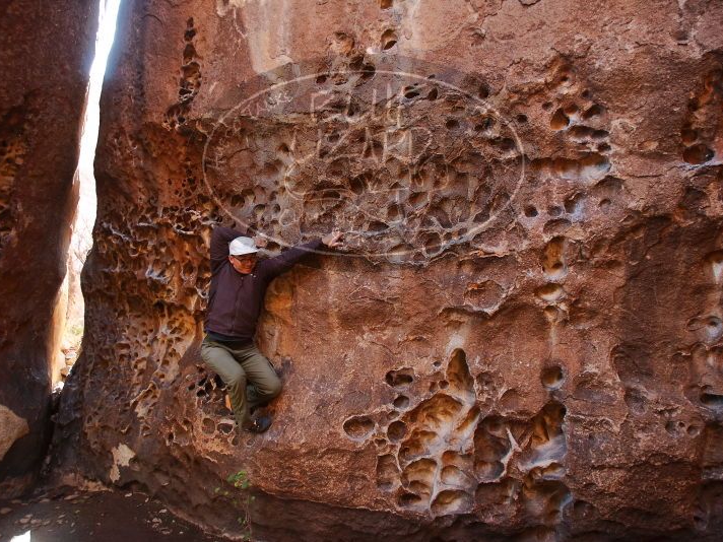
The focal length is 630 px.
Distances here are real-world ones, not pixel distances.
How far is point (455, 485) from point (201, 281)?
6.51ft

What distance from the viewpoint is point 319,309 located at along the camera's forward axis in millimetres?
3546

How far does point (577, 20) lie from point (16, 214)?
12.0 feet

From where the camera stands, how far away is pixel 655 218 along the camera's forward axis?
3.07m

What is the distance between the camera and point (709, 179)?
3008mm

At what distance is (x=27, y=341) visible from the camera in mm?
4492

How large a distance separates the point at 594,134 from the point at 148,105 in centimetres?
275

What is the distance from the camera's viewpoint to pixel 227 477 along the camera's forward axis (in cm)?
352

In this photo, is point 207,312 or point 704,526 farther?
point 207,312

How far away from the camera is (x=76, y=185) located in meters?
5.03

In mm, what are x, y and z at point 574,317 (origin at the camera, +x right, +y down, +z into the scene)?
(1079, 234, 3190)

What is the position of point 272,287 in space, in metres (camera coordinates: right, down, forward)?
(-0.52, 0.10, 3.70)

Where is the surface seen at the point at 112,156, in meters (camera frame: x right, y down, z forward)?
(-1.71, -0.78, 4.33)

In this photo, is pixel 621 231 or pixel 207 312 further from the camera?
pixel 207 312

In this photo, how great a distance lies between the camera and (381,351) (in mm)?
3439

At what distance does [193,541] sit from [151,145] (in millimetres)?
2461

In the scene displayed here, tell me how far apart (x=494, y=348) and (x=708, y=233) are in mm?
1177

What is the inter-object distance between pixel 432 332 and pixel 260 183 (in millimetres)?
1358

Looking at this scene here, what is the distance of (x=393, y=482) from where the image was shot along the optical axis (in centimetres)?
329

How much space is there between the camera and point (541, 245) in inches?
125
